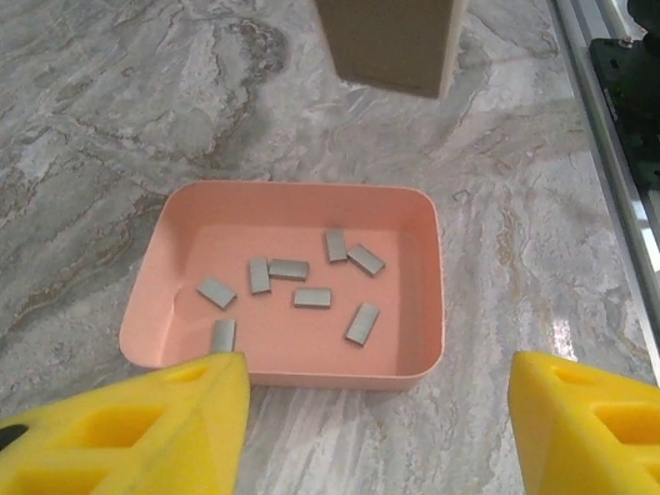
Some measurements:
If I wanted my jaws lined up with the pink tray at (216, 225), how far would I slide sideways, in m? Roughly is fine.
0.12 meters left

What's the approach distance from the fingertips to the pink tray at (216, 225), in m? Roughly is fine.
0.25 meters

